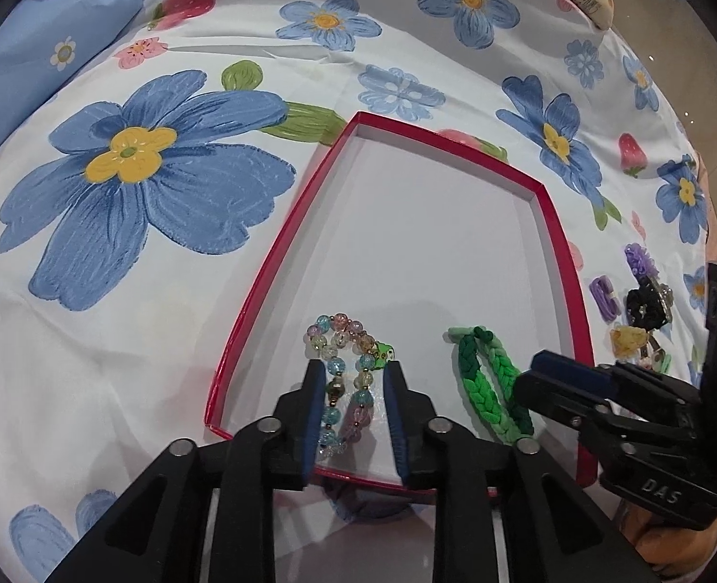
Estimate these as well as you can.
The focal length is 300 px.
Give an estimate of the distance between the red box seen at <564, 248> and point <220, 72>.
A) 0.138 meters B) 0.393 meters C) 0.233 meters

B

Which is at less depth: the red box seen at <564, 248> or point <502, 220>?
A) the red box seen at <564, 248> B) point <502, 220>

A

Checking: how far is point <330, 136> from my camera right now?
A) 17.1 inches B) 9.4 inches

B

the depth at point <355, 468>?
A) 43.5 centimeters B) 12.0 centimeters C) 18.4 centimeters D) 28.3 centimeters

B

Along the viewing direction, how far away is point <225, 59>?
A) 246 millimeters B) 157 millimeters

A

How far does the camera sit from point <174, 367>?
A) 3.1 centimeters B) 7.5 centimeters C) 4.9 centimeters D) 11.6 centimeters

D

